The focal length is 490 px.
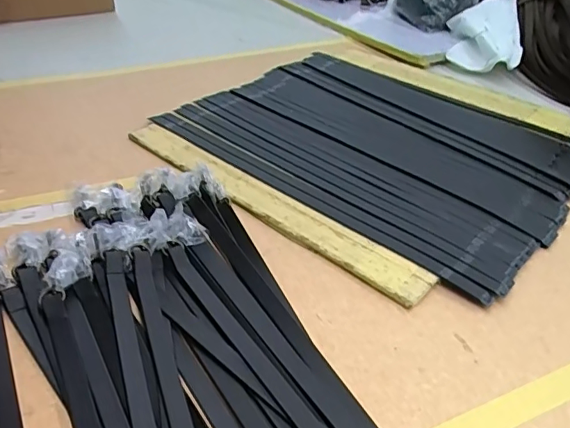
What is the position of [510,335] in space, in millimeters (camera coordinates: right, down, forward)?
(199, 107, 429)

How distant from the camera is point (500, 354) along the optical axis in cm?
41.3

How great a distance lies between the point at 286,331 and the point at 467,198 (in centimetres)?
29.4

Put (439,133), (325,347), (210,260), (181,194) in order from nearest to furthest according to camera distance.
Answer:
(325,347), (210,260), (181,194), (439,133)

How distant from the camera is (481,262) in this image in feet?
1.599

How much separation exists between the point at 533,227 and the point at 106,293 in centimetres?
45.1

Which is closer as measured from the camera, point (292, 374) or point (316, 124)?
point (292, 374)

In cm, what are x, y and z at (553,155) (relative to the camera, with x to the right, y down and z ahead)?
(36.3, -7.8, 65.6)

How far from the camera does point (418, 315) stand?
17.37 inches

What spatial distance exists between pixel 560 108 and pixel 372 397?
2.174ft

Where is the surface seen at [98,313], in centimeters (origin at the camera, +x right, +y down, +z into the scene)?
(-15.8, 8.5, 41.1)

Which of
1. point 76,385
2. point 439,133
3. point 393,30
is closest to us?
point 76,385

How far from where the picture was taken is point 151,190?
543mm

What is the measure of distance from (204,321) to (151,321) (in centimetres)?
4.5

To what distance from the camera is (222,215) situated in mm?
525

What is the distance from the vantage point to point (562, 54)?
0.875 meters

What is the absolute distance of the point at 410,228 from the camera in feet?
1.719

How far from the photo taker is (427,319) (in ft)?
1.439

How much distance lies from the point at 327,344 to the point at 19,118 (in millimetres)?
520

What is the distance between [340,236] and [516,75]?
0.602 metres

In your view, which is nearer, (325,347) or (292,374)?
(292,374)

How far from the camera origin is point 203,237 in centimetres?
48.5

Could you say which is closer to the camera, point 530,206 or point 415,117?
point 530,206
